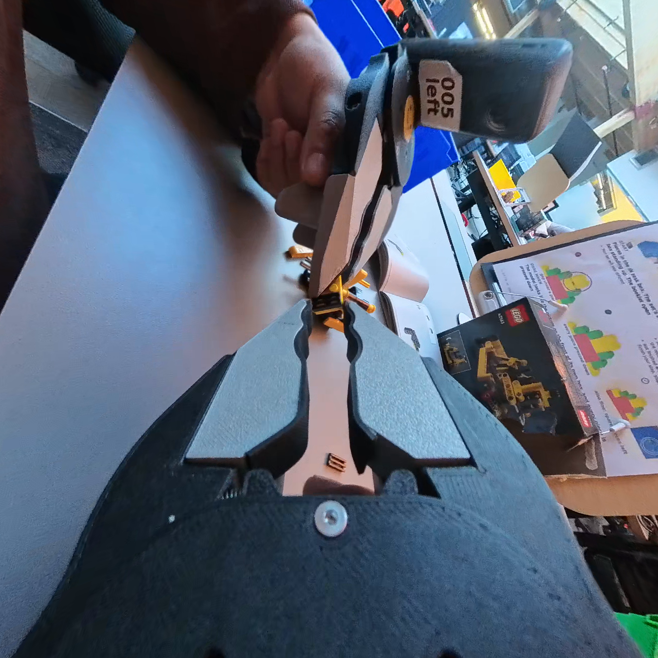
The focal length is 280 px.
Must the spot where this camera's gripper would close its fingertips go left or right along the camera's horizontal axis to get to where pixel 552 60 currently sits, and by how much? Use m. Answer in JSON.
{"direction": "right", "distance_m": 0.110}

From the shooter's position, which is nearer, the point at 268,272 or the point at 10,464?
the point at 10,464

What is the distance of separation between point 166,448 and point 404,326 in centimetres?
28.7

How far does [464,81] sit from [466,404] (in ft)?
0.633

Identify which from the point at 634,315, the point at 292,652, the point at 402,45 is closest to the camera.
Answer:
the point at 292,652

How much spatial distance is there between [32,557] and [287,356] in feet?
0.371

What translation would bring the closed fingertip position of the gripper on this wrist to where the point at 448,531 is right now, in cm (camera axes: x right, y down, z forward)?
(2.1, 4.9, -10.5)

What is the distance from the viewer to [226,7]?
19.0cm

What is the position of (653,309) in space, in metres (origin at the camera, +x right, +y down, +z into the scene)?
(0.389, -0.023, 0.331)

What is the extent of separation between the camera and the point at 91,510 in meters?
0.109

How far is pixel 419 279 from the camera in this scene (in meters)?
0.370

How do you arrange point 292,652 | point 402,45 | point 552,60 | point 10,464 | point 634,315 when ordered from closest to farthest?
point 292,652
point 10,464
point 552,60
point 402,45
point 634,315

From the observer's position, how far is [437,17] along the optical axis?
3.986 meters

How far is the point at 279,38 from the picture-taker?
0.634ft

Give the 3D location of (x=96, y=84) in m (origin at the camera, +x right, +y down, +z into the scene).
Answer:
(-0.816, -0.858, 0.968)

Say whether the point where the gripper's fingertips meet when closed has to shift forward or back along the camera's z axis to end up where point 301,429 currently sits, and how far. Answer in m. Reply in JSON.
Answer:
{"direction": "back", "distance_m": 0.081}

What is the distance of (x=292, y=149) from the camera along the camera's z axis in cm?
18.2

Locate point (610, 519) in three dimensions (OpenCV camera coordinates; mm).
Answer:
(1766, 1194, 1732)

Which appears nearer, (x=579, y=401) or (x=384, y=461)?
(x=384, y=461)

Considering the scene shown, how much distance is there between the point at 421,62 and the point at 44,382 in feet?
0.862

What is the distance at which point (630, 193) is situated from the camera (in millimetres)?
4882

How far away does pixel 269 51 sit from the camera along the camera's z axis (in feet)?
0.650

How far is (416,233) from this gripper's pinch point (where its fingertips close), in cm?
40.8

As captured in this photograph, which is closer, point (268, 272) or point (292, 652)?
point (292, 652)

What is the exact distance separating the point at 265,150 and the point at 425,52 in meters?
0.116

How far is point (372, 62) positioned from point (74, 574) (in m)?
0.224

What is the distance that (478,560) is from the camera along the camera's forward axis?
0.045 m
